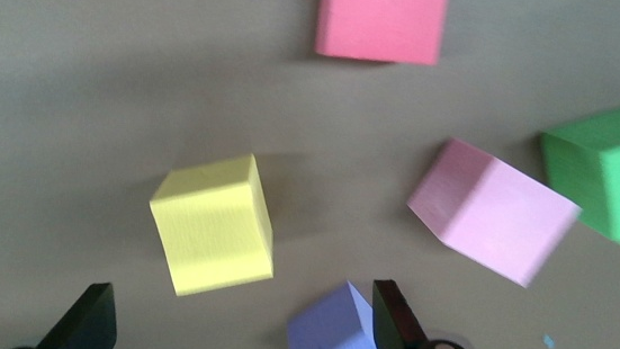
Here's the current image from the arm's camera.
Find a tilted pink block and give the pixel. If something is missing from the image, reply 'NOT_FOUND'.
=> [493, 209]
Tell me how the hand must move, in its own frame, to be at the purple block seen at [332, 348]. If something is missing from the image, reply 'NOT_FOUND'.
=> 5.1 cm right, then 9.5 cm down, then 10.7 cm forward
How far to the side of the end effector does the yellow block seen at [214, 224] lie? If something is missing from the image, reply 'NOT_FOUND'.
=> 2.1 cm left
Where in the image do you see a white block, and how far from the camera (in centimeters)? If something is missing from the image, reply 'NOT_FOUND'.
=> NOT_FOUND
Where in the image do you see the green block, and how far from the camera (in centimeters)? If something is missing from the image, reply 'NOT_FOUND'.
=> [591, 171], 26.7 cm
